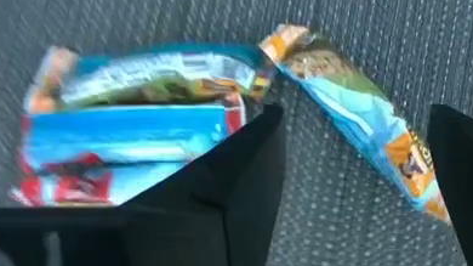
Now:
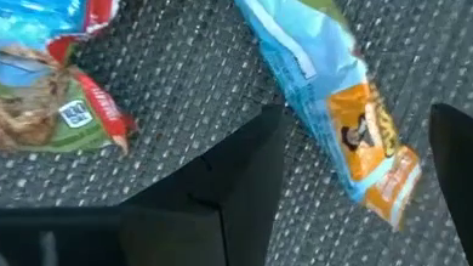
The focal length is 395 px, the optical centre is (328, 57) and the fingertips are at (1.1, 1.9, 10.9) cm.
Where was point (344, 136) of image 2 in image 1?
[401, 169]
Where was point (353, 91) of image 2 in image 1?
[401, 139]
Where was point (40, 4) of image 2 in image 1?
[199, 127]
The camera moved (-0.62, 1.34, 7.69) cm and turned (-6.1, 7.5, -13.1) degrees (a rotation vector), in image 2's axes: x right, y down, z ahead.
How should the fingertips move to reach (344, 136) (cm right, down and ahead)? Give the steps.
In image 1: (401, 169)
Lens distortion: small
Corrected for the turn = (401, 169) rotated by (6.1, -7.5, 13.1) degrees = (326, 131)
Parallax in x = 326 - 344 = -18 px
Pixels from centre = 326 - 328 = -2 px
Depth = (focal length × move right - pixels from centre × move ahead) / parallax = (395 × (-0.62) - (-2) × 7.69) / (-18) = (-244.9 - (-15.38)) / (-18) = -229.52 / (-18) = 12.8 cm
Right of the camera = (x - centre x) × depth / focal length = (344 - 328) × 12.8 / 395 = 0.5 cm
Down from the camera = (y - centre y) × depth / focal length = (136 - 57) × 12.8 / 395 = 2.6 cm
Offset = (right, down, depth) - fingertips = (0.5, 2.6, 12.8) - (1.1, 1.9, 10.9) = (-0.6, 0.7, 1.9) cm
Between the fingers? no
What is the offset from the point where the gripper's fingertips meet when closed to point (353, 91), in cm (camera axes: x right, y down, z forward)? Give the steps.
In image 1: (401, 139)
Lens distortion: small
Corrected for the turn = (401, 139) rotated by (6.1, -7.5, 13.1) degrees = (333, 104)
Parallax in x = 333 - 353 = -20 px
Pixels from centre = 333 - 328 = 5 px
Depth = (focal length × move right - pixels from centre × move ahead) / parallax = (395 × (-0.62) - 5 × 7.69) / (-20) = (-244.9 - 38.45) / (-20) = -283.35 / (-20) = 14.2 cm
Right of the camera = (x - centre x) × depth / focal length = (353 - 328) × 14.2 / 395 = 0.9 cm
Down from the camera = (y - centre y) × depth / focal length = (91 - 57) × 14.2 / 395 = 1.2 cm
Offset = (right, down, depth) - fingertips = (0.9, 1.2, 14.2) - (1.1, 1.9, 10.9) = (-0.2, -0.7, 3.3) cm
Between the fingers? no
